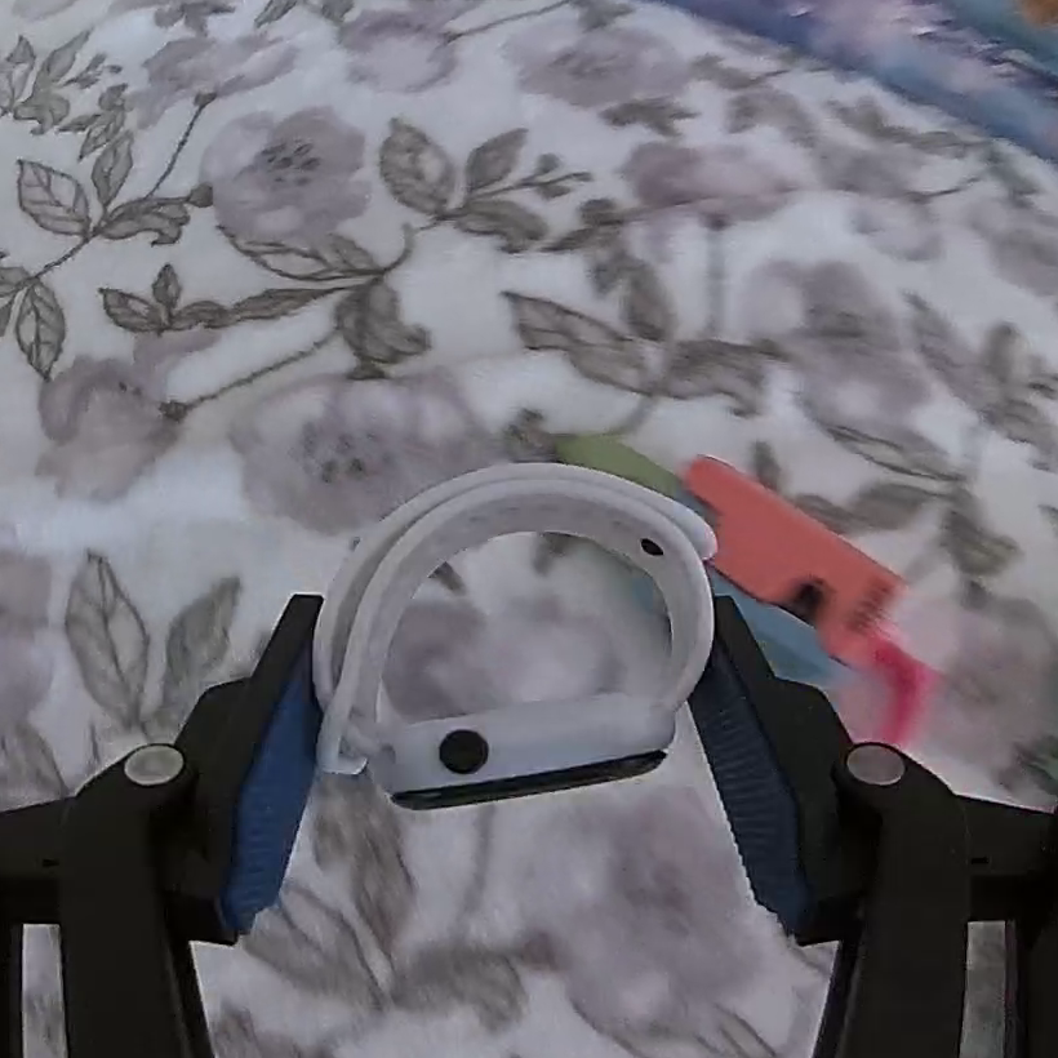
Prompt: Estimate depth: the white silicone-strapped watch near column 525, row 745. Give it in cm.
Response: around 9.1 centimeters

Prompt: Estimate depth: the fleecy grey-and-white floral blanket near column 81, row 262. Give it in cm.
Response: around 25.9 centimeters

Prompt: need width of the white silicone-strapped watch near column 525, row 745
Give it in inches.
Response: around 2.2 inches

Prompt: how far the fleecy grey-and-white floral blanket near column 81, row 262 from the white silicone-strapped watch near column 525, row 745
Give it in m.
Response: around 0.249 meters

